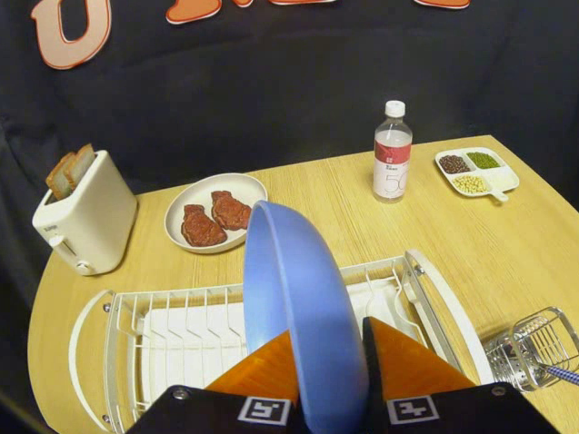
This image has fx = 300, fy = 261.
Question: Point to the blue plate, then give the depth in centimetres. Not visible? Then just say none.
Answer: (303, 307), 9.6 centimeters

Question: What's nearer the camera in this picture, the spot at (235, 401) or the spot at (151, 81)?
Answer: Of the spot at (235, 401) and the spot at (151, 81), the one in front from the camera's view is the spot at (235, 401).

Question: At which pixel can you see the white toaster, and how far away, in centimetres? Not visible? Then just say none.
Answer: (86, 221), 38.4 centimeters

